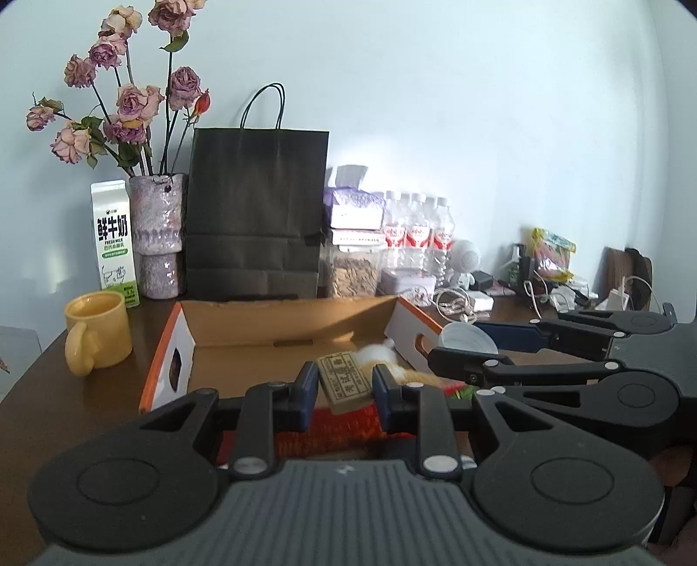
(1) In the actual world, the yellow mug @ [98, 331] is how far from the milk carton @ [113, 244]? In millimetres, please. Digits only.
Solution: 219
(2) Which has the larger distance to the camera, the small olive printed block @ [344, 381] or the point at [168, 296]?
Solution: point at [168, 296]
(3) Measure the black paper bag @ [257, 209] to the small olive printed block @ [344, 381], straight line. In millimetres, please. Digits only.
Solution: 491
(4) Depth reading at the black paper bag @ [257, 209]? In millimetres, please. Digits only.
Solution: 563
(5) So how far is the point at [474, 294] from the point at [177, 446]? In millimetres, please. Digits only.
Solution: 700
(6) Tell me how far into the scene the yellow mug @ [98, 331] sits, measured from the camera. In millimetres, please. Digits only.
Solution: 319
